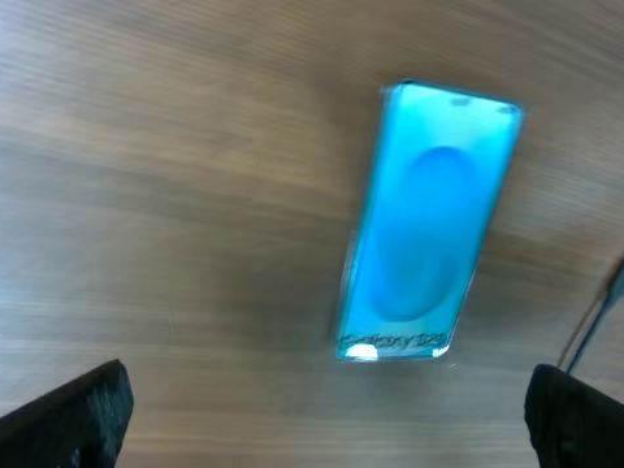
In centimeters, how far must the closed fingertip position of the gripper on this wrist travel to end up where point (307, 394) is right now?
15.6

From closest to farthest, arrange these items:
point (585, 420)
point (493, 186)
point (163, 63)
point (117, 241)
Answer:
point (585, 420) < point (163, 63) < point (117, 241) < point (493, 186)

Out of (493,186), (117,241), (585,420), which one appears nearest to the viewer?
(585,420)

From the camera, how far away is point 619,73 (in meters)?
0.21

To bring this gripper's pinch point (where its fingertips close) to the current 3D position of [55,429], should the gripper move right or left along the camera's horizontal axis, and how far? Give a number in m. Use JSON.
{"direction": "left", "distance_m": 0.047}

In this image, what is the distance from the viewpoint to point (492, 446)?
0.31 meters

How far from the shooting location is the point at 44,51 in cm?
15.0

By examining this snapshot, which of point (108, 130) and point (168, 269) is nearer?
point (108, 130)

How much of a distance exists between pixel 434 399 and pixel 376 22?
22.5cm

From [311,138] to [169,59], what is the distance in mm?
63

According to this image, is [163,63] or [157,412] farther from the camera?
[157,412]

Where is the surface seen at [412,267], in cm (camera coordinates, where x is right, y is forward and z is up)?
(5.2, 21.3, -1.7)

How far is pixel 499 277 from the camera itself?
243 millimetres

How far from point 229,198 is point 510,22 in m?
0.15

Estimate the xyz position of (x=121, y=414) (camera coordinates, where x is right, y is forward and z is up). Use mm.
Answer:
(-41, 93, -39)

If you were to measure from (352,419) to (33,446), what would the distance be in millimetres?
219

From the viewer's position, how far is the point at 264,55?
166 mm

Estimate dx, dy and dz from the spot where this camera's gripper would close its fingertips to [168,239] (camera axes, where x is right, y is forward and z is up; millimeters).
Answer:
(-66, 91, 31)

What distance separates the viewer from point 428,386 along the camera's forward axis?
26.3 cm

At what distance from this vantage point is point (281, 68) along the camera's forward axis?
0.17m

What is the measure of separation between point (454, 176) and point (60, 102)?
0.17 m

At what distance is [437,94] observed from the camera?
180 mm

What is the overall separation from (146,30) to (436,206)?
14.2cm

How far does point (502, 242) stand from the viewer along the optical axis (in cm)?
23.2

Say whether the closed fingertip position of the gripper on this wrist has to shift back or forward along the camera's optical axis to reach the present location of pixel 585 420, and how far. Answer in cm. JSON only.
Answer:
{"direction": "back", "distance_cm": 2.3}

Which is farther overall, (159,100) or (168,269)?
(168,269)

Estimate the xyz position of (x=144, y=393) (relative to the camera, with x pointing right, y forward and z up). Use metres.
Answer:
(-0.083, 0.213, -0.079)
